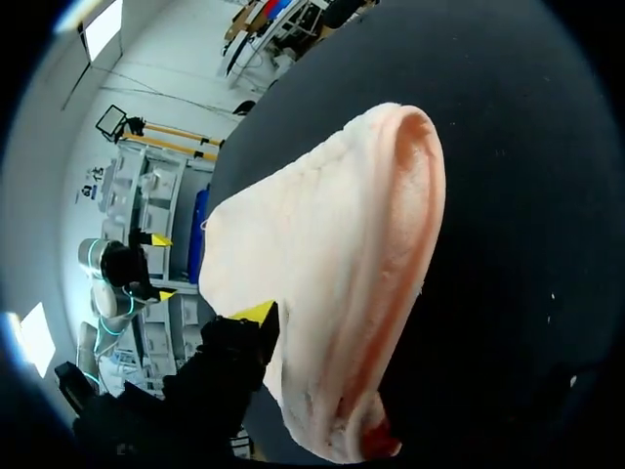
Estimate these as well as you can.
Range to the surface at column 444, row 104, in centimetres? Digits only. 8.3
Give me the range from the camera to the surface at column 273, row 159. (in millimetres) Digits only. 252
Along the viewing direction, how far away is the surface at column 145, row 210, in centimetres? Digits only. 136.1
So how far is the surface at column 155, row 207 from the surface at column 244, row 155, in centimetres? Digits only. 166.9
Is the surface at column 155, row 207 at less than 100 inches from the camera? Yep.
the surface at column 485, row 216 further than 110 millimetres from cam Nope.
